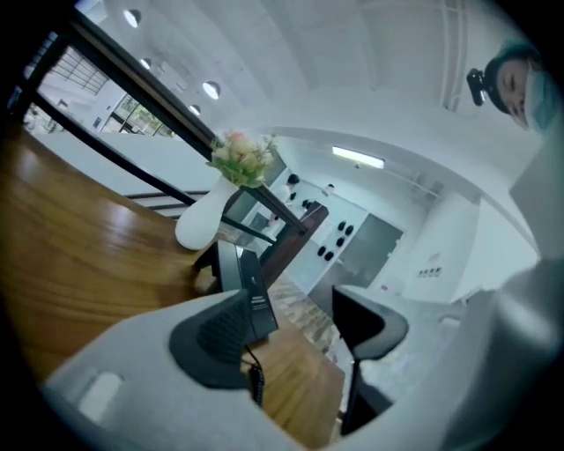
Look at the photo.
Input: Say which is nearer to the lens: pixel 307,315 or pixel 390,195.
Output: pixel 307,315
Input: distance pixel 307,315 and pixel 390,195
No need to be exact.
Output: 337 centimeters
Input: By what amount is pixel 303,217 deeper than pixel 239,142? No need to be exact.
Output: 105 centimeters
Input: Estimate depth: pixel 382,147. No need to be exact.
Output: 117 centimeters
